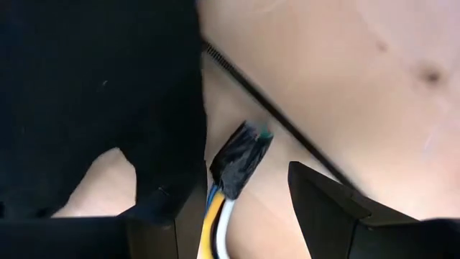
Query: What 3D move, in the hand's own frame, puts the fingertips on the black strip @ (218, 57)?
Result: 0.016 metres left, 0.051 metres up and 0.003 metres forward
